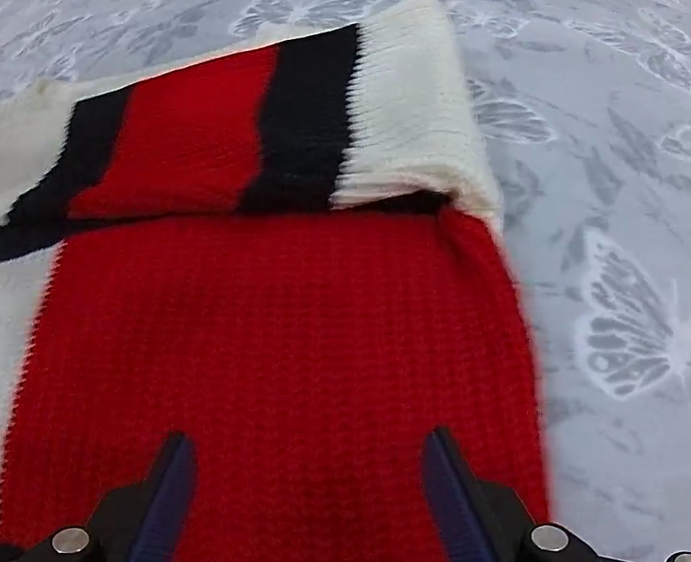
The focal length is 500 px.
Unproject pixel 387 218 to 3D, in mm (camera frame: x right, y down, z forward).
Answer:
(19, -28, 224)

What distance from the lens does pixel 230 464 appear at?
164 millimetres

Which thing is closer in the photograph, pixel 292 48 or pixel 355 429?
pixel 355 429

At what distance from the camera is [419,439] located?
0.16 meters

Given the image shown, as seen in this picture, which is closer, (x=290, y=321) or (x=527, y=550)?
(x=527, y=550)

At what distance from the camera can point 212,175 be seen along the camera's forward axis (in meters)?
0.24

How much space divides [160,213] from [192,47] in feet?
0.74

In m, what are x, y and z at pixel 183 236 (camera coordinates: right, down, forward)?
(-0.078, -0.022, 0.234)

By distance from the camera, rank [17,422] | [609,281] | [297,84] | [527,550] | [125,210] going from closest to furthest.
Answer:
[527,550] → [17,422] → [609,281] → [125,210] → [297,84]

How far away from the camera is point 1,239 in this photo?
10.15 inches

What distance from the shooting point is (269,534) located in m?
0.15

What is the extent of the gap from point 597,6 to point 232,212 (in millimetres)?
419

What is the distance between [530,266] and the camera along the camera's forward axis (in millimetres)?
216

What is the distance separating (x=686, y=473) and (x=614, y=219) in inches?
5.10

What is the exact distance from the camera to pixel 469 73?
0.32m

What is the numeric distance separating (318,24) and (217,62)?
12.2 cm

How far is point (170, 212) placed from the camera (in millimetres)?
244

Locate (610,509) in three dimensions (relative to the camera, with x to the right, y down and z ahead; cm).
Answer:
(9.7, 7.9, 15.0)

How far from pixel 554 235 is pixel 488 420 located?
107 mm

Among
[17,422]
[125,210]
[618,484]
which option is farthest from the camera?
[125,210]

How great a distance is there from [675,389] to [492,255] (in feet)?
0.32

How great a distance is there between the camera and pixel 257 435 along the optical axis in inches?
6.70

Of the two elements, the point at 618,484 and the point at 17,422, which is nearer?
the point at 618,484
